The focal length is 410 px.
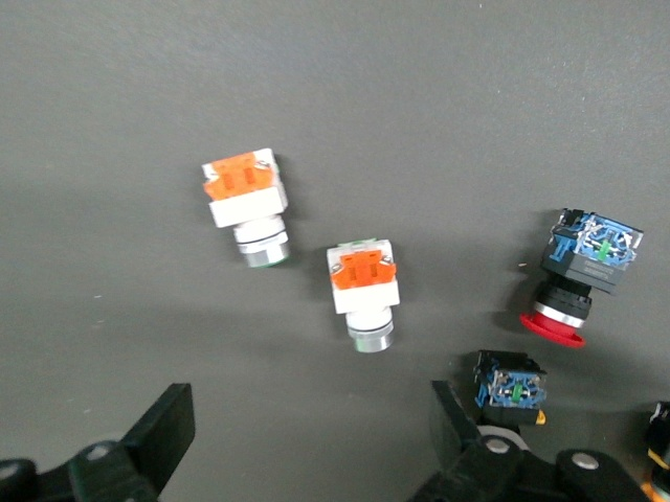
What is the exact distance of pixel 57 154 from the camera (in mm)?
231

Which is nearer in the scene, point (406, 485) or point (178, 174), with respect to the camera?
point (178, 174)

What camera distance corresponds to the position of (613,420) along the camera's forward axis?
29.1 cm

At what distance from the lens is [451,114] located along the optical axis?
231 mm

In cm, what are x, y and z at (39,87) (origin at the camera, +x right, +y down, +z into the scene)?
(-16.4, -9.2, 22.1)

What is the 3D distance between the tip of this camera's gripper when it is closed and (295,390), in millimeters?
119

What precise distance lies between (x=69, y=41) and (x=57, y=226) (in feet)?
0.34

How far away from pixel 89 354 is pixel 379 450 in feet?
0.69

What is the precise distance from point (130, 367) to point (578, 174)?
0.31 meters

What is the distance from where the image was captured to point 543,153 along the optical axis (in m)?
0.24

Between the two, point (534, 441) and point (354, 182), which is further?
point (534, 441)

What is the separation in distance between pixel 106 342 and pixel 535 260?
0.28 meters

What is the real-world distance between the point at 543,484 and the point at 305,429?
0.697ft

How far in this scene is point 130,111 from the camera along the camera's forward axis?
226 millimetres

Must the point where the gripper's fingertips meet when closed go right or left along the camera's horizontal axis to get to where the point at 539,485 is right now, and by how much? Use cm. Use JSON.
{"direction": "right", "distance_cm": 6.0}

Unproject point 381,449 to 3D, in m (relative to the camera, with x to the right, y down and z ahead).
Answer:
(0.031, 0.141, 0.293)

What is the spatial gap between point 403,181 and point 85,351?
233 mm

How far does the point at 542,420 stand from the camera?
0.843 feet

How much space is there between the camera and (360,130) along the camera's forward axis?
23.2 centimetres

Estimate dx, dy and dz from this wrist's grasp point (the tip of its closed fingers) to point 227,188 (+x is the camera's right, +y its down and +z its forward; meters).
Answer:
(-0.047, -0.097, 0.047)

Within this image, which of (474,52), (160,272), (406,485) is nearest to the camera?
(474,52)

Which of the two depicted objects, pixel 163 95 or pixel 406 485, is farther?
pixel 406 485

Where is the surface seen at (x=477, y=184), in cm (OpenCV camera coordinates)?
(8.4, -4.2, 24.2)

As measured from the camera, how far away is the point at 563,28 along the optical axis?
220 mm

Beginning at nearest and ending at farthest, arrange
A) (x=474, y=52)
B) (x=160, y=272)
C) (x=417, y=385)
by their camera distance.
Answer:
(x=474, y=52)
(x=160, y=272)
(x=417, y=385)

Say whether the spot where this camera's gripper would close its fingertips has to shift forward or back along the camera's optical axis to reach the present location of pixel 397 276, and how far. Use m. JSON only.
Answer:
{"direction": "forward", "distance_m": 0.093}

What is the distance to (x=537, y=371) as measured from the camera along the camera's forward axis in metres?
0.25
